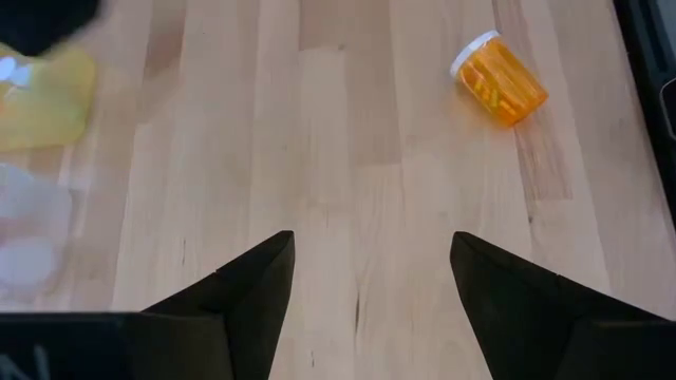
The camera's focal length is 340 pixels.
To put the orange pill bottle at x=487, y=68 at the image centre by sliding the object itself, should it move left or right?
left
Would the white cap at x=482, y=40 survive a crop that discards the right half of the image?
no
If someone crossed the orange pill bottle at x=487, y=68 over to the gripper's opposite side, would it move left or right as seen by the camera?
left
